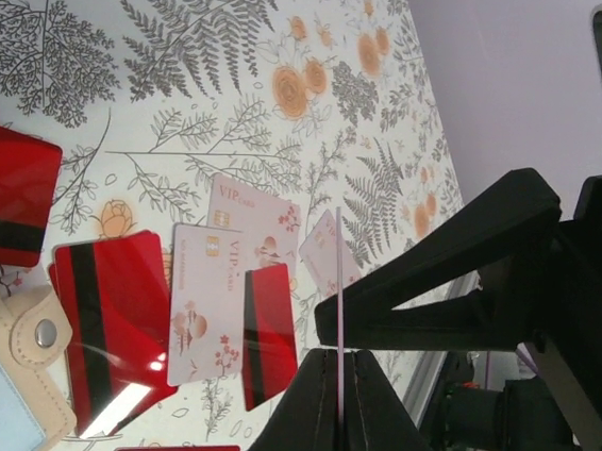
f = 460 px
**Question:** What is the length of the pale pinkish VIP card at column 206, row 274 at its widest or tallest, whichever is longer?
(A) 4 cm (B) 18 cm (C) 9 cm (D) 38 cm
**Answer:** C

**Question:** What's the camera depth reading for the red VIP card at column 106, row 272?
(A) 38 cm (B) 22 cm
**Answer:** B

